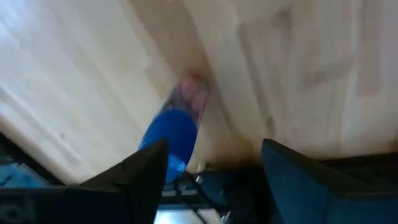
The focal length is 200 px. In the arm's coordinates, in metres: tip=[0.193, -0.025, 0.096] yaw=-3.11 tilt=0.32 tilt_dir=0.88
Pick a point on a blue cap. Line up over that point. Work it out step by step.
Blue cap: at (179, 126)
Going straight down, the gripper lands at: (234, 71)
Error right in the image ≈ -0.033 m
Error up in the image ≈ -0.015 m
Image right, in the arm's axes = (cos(yaw), sin(yaw)) = (cos(-3.11), sin(-3.11)) = (-1.000, -0.032)
Image up, in the arm's axes = (-sin(yaw), cos(yaw)) = (0.032, -1.000)
Move = error right × image right + error up × image up = -0.033 × (-1.000, -0.032) + (-0.015) × (0.032, -1.000) = (0.033, 0.016) m
Target = tip + move = (0.193, -0.025) + (0.033, 0.016) = (0.226, -0.009) m
Length of the move = √(0.033² + 0.016²) = 0.037 m
Lined up already (within 0.02 m)? 0.037 ≥ 0.02, so no
